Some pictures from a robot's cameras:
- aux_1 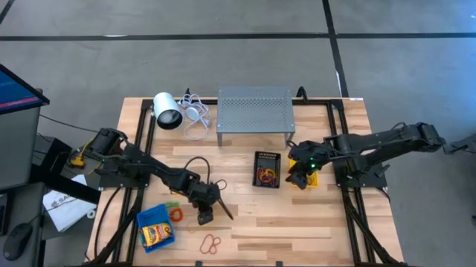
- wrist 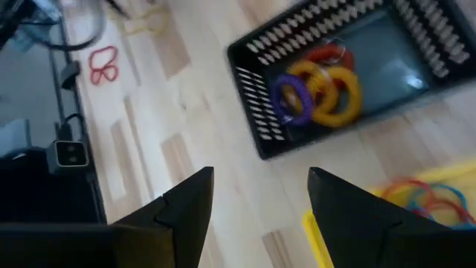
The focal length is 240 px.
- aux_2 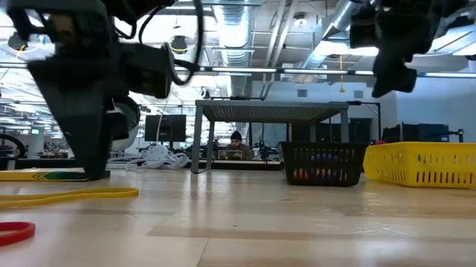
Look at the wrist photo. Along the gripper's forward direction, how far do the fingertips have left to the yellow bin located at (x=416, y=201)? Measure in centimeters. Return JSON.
{"estimate_cm": 5.9}
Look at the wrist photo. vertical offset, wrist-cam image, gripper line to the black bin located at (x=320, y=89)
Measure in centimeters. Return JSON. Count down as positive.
{"down_cm": -1.9}
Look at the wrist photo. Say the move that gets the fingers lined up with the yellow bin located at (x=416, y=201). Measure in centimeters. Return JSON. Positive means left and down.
{"left_cm": -12.7, "down_cm": 5.7}
